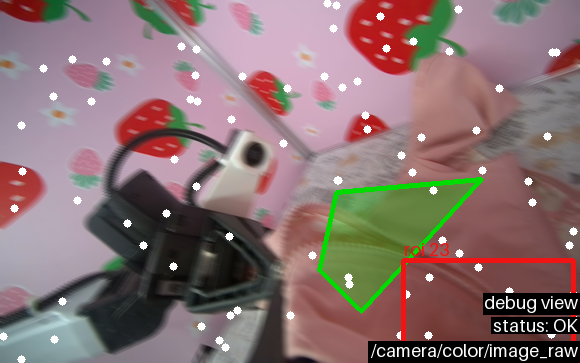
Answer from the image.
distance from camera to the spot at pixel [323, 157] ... 75.9 centimetres
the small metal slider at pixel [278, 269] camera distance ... 9.7 centimetres
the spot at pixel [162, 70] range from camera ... 64.7 centimetres
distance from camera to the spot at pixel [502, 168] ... 25.7 centimetres
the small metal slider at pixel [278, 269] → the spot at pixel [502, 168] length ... 32.4 centimetres
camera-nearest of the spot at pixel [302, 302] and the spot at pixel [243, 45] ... the spot at pixel [302, 302]
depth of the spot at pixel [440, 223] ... 27.4 centimetres
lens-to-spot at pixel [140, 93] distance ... 61.2 centimetres
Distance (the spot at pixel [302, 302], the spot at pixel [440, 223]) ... 28.2 centimetres
